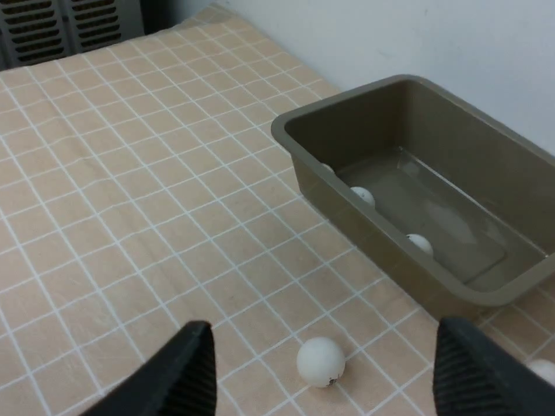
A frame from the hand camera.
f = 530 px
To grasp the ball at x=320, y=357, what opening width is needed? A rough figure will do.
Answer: 4 cm.
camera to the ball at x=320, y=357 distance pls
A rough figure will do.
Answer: 42 cm.
